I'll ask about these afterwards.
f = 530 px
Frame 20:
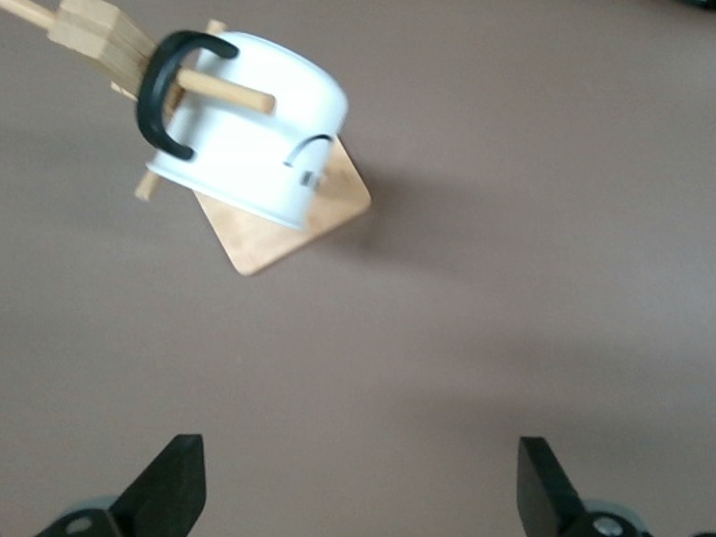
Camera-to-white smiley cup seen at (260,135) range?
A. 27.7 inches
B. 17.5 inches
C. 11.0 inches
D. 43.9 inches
C.
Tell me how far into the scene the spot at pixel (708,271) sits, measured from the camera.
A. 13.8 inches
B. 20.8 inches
B.
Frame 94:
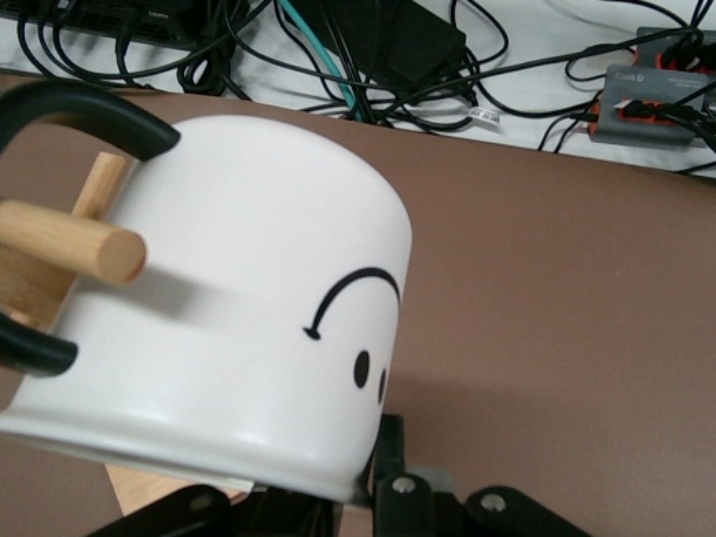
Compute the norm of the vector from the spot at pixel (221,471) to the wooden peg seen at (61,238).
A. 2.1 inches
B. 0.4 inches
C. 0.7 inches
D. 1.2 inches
A.
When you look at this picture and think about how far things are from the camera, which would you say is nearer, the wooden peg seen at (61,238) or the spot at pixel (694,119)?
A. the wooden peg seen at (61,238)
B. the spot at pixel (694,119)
A.
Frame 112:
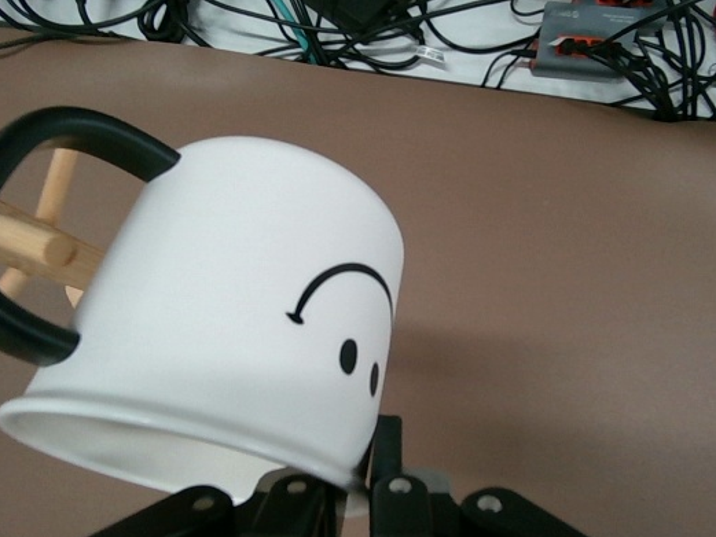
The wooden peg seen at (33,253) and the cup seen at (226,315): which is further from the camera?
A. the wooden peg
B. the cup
A.
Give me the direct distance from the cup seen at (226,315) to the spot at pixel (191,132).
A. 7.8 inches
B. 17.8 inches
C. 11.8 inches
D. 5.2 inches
B.
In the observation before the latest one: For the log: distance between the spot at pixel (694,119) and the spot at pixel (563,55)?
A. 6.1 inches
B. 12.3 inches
A.
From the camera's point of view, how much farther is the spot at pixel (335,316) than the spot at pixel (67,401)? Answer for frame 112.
0.8 inches
